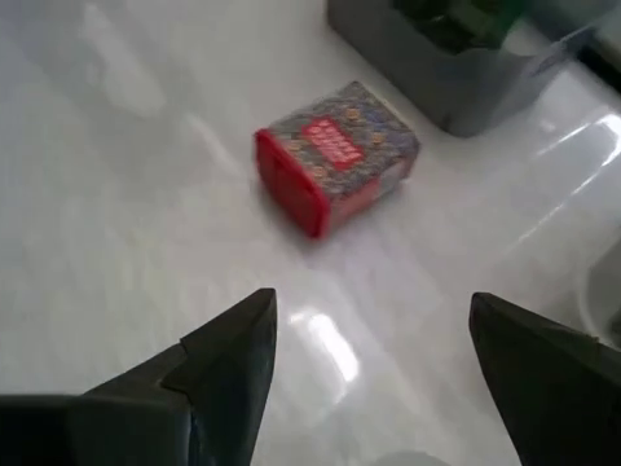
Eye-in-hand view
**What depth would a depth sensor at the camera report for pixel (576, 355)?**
6.7 cm.

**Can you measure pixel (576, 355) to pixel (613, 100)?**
38.0 cm.

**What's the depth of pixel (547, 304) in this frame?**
25.2 cm.

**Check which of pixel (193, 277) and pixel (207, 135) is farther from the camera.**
Pixel (207, 135).

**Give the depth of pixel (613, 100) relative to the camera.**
34.6 cm.

